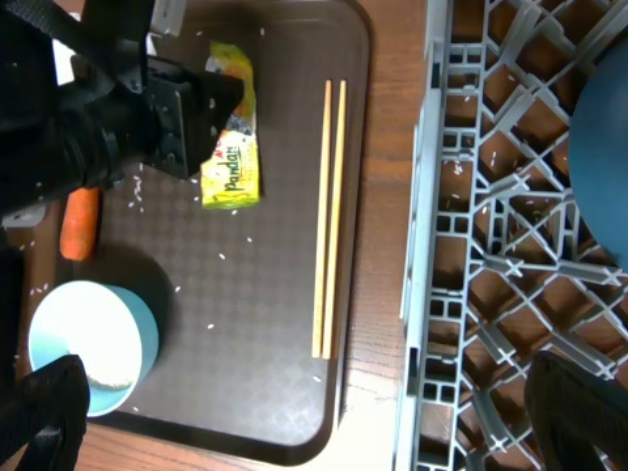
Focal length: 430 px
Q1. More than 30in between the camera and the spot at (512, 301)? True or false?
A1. False

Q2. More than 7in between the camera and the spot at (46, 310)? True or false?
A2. True

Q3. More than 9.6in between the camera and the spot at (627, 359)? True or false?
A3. True

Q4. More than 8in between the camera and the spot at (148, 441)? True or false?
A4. True

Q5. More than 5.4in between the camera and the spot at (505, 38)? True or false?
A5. True

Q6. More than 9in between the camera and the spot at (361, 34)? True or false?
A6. True

